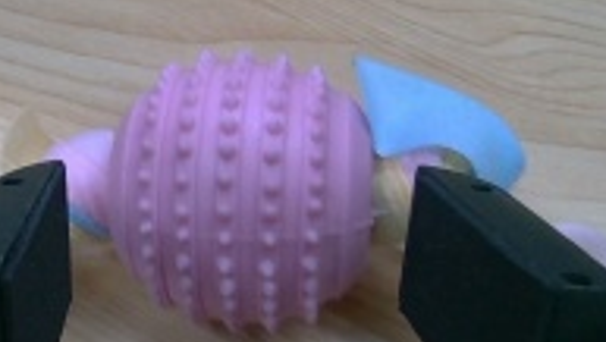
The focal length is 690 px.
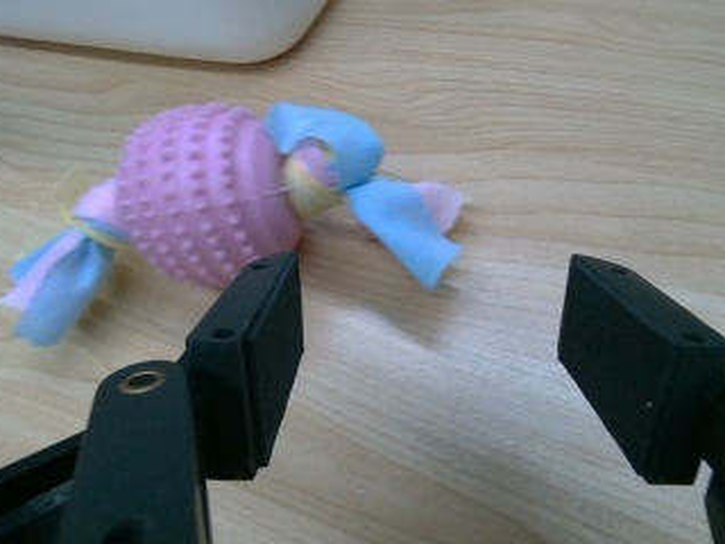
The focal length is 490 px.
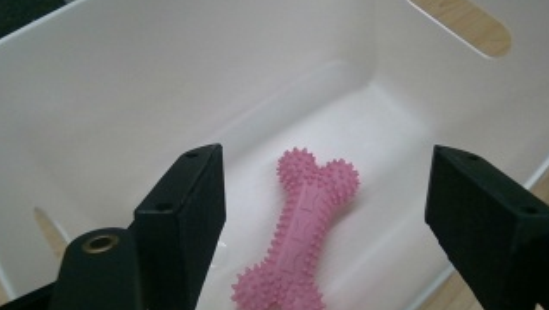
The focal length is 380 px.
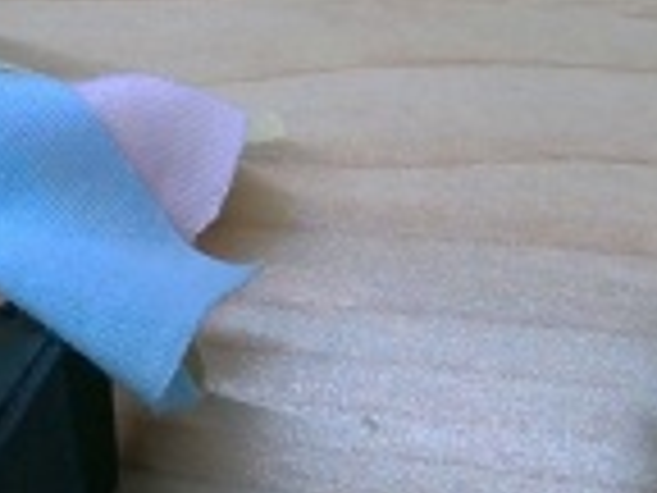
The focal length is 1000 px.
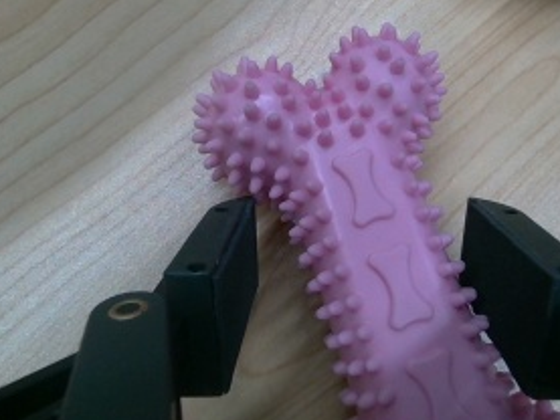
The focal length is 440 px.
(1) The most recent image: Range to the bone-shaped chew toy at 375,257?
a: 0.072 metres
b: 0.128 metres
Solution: a
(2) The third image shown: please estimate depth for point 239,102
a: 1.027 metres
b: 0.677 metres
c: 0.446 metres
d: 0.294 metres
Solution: d
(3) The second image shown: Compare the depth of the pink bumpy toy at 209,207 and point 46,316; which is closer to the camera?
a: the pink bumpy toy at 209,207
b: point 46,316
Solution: a
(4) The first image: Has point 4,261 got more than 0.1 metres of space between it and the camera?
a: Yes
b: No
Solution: b
